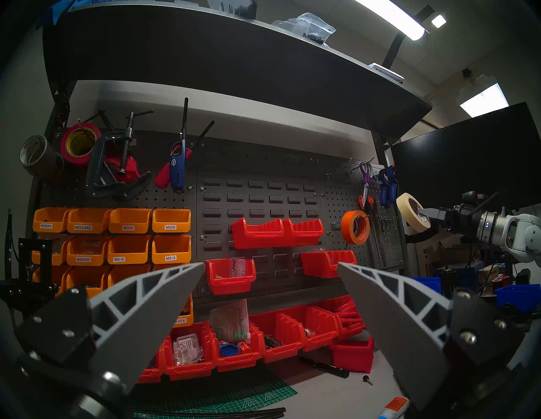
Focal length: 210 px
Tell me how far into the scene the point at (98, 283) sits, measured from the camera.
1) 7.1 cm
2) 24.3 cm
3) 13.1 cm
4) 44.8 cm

4)

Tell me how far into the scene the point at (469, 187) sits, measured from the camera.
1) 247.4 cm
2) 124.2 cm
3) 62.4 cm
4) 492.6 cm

3)

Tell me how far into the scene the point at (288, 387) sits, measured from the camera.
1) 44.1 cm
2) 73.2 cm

1)

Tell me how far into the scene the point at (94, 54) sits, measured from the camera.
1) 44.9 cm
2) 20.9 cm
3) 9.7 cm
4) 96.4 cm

1)

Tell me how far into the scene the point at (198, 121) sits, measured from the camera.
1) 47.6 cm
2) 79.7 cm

2)

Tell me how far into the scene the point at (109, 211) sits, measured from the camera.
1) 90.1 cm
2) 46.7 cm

2)

